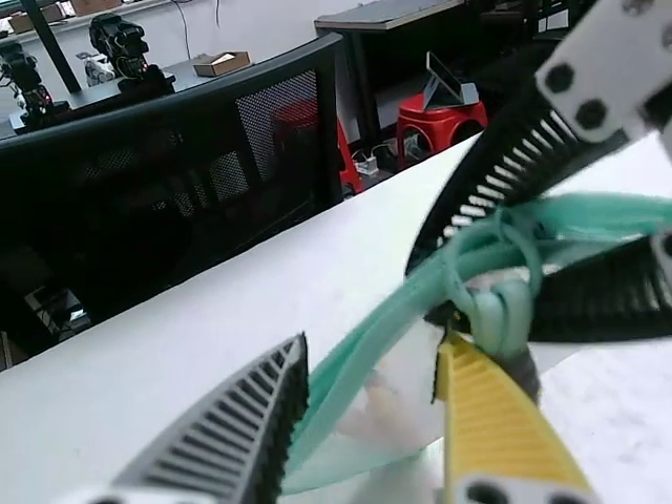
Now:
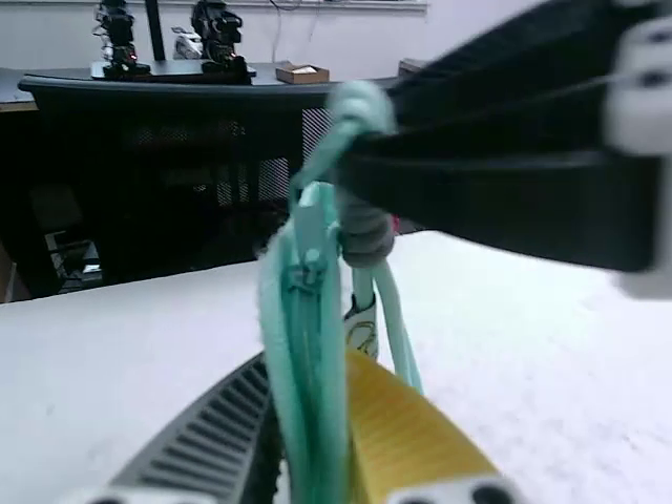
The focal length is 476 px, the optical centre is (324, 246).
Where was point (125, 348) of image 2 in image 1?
[133, 376]
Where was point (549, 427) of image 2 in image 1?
hidden
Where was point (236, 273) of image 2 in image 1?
[216, 275]
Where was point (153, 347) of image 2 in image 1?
[159, 366]
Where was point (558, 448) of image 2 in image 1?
hidden
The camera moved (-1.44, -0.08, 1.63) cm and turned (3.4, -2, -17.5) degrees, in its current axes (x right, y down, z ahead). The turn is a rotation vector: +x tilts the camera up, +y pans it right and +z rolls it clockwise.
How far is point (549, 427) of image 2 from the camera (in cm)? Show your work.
Same point in image 1: hidden, so can't triangulate
Estimated depth ≈ 33.8 cm
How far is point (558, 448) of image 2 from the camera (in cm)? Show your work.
Same point in image 1: hidden, so can't triangulate
Estimated depth ≈ 32.4 cm
